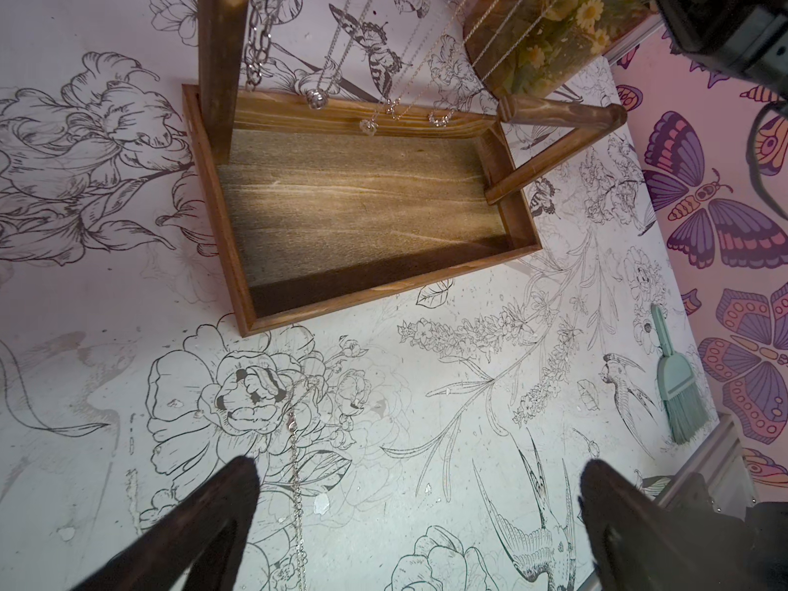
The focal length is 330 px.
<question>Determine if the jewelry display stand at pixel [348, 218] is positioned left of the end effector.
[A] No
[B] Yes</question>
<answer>[B]</answer>
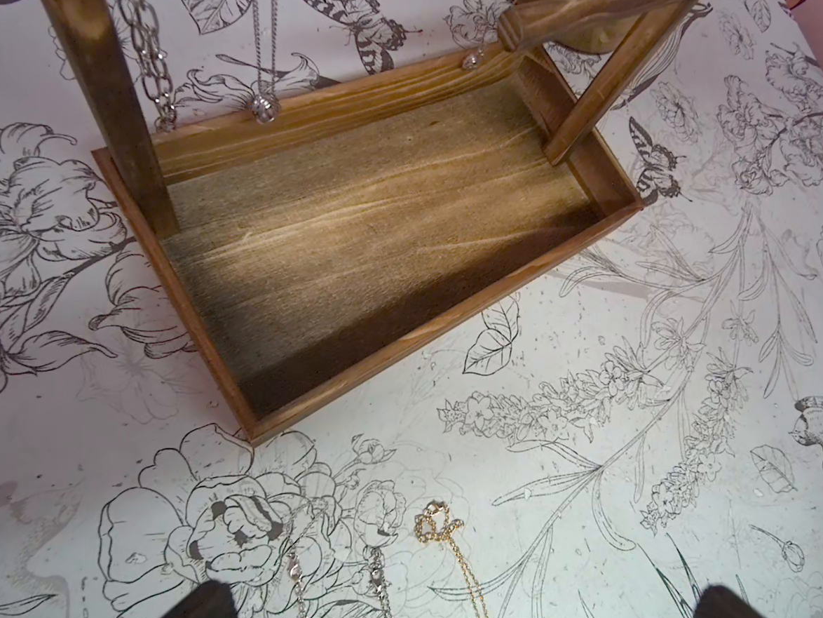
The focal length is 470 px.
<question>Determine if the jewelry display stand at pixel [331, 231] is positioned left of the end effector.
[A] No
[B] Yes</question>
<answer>[B]</answer>
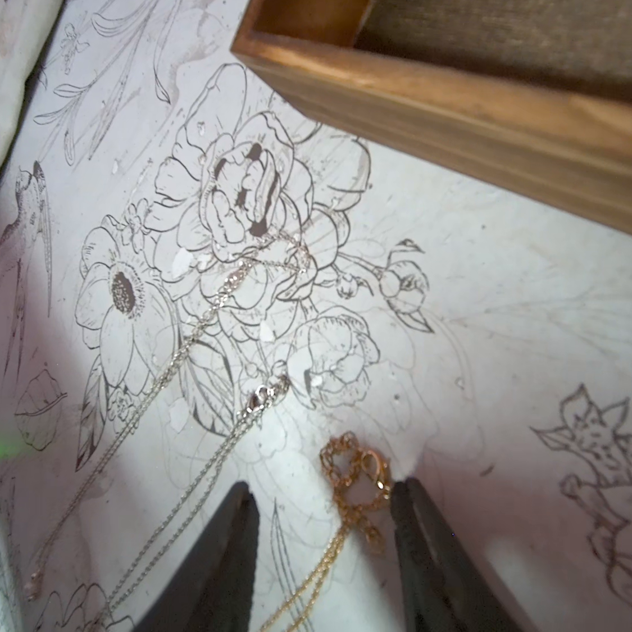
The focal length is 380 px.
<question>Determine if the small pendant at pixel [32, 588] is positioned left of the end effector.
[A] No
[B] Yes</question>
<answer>[B]</answer>
